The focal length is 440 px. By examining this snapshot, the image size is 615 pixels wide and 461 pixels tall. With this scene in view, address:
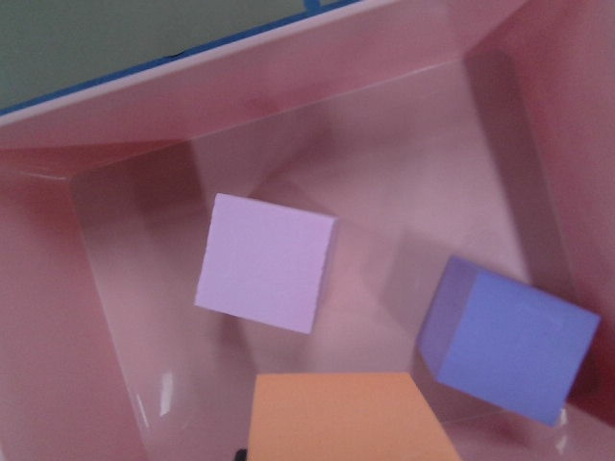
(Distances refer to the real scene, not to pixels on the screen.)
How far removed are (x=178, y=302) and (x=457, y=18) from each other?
0.732 feet

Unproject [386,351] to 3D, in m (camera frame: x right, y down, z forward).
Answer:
(0.048, 0.075, 0.269)

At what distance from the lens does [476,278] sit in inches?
8.14

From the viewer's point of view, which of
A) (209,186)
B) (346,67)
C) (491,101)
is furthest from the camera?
(209,186)

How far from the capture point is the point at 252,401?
282mm

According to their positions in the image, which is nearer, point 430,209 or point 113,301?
point 430,209

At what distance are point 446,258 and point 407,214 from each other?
3.4 cm

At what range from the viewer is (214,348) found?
283 millimetres

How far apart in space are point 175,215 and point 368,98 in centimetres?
13.9

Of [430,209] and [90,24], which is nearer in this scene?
[430,209]

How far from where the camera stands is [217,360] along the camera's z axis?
283mm

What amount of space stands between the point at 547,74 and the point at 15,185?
0.966 ft

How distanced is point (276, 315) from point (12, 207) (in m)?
0.16

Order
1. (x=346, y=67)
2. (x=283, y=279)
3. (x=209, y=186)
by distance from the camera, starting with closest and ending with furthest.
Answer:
1. (x=283, y=279)
2. (x=346, y=67)
3. (x=209, y=186)

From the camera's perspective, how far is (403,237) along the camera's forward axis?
0.863 feet

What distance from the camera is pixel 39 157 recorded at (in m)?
0.24

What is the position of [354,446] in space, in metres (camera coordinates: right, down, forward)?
(0.013, 0.059, 0.120)

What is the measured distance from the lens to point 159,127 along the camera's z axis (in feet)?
0.79

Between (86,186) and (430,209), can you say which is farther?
(86,186)

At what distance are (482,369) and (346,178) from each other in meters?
0.13

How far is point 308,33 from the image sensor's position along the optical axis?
173 millimetres

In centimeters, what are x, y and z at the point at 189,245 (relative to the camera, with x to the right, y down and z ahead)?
(-7.5, 1.0, 28.1)

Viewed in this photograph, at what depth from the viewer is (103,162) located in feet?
0.91
